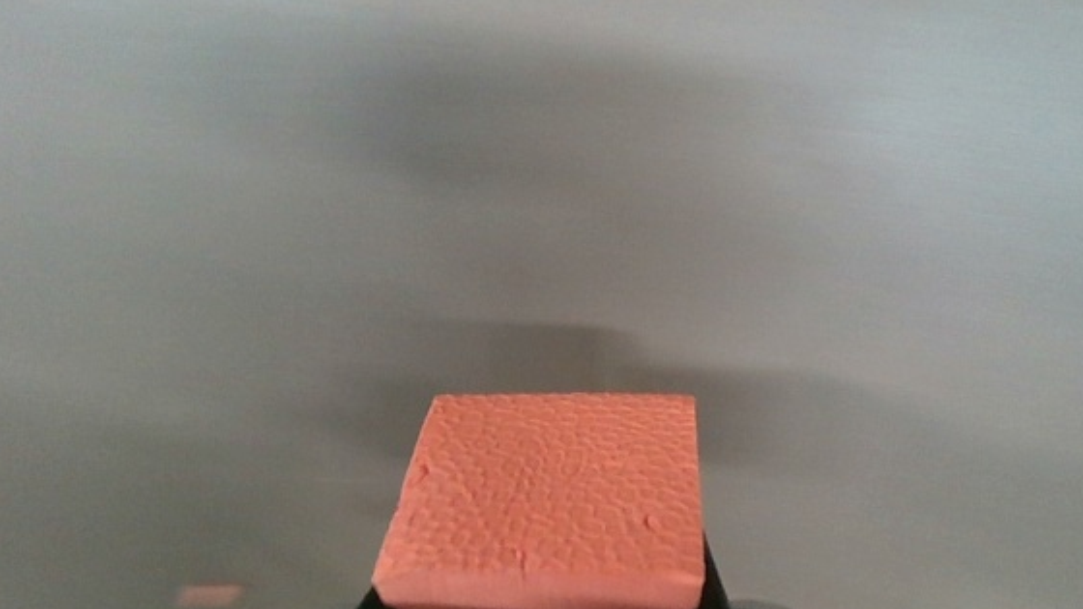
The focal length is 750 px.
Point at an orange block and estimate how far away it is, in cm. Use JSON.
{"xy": [538, 569], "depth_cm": 12.1}
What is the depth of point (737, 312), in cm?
21.7
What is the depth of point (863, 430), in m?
0.22
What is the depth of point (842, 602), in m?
0.23
